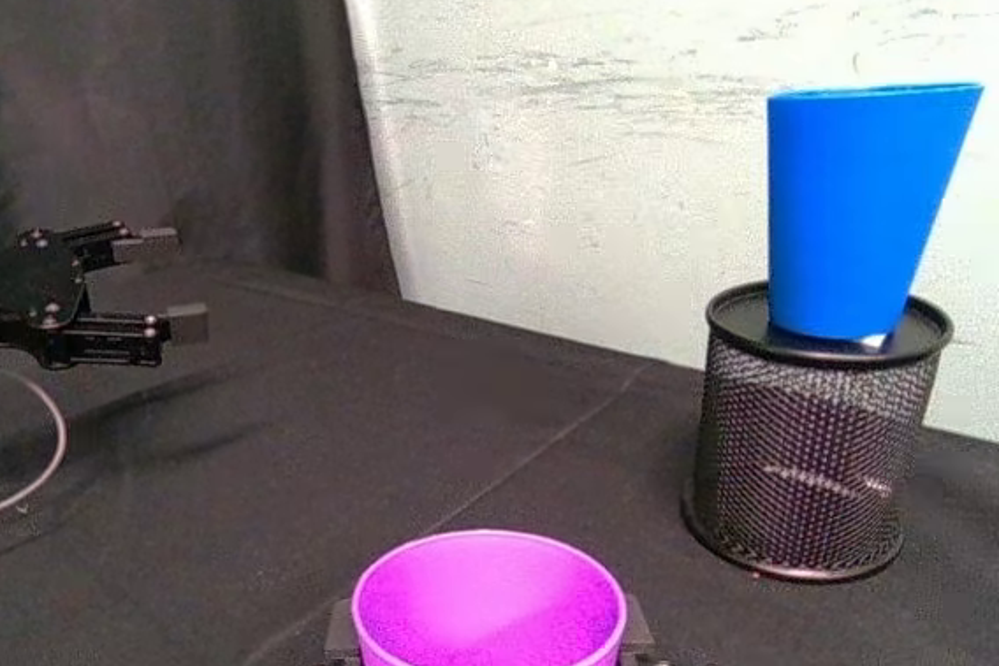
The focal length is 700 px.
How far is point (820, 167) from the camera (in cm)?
22.1
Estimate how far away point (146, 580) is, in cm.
30.2
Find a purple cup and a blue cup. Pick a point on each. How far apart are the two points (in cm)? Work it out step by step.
Purple cup: pixel (489, 628), depth ≈ 16.9 cm
Blue cup: pixel (860, 157), depth ≈ 21.3 cm
Difference in the image plane ≈ 17.7 cm
Depth difference = 21.3 - 16.9 = 4.4 cm
Straight-line distance = √(difference in the image plane² + depth difference²) = √(17.7² + 4.4²) = 18.2 cm
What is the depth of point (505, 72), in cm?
80.0
